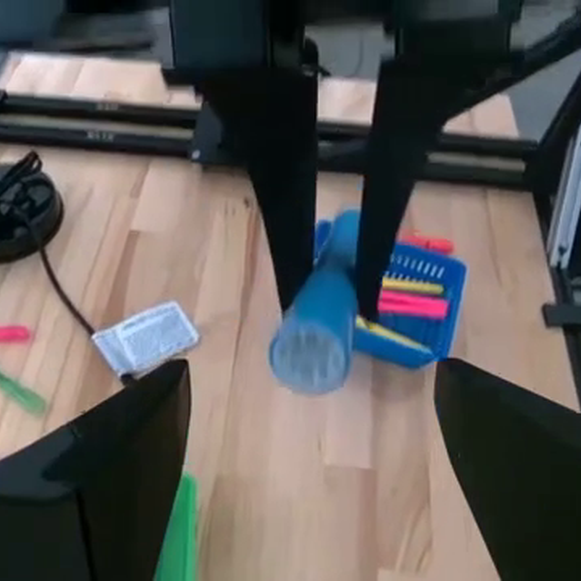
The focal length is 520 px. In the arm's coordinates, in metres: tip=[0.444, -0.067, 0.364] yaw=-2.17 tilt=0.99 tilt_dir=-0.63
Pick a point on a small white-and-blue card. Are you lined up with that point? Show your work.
Small white-and-blue card: at (149, 338)
Where the gripper would land if lowered vertically: below the picture
Error right in the picture ≈ -0.115 m
Error up in the picture ≈ 0.224 m
Picture right, in the arm's axes = (cos(yaw), sin(yaw)) = (cos(-2.17), sin(-2.17)) = (-0.564, -0.826)
Picture up, in the arm's axes = (-sin(yaw), cos(yaw)) = (0.826, -0.564)
Move = error right · picture right + error up · picture up = -0.115 · (-0.564, -0.826) + 0.224 · (0.826, -0.564) = (0.250, -0.031) m
New position = tip + move = (0.444, -0.067) + (0.250, -0.031) = (0.694, -0.098) m
Distance to move = √(0.250² + (-0.031)²) = 0.252 m
Lined up (within 0.02 m)? 0.252 ≥ 0.02, so no
